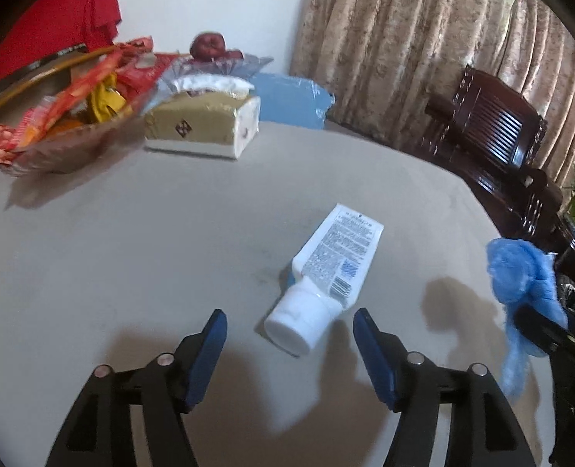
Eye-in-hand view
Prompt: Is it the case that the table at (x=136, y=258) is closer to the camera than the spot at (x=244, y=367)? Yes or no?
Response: No

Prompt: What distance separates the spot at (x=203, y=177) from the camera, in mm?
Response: 207 mm

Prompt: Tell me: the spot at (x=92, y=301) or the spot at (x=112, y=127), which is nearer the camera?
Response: The spot at (x=92, y=301)

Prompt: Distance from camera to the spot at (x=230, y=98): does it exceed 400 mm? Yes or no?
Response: No

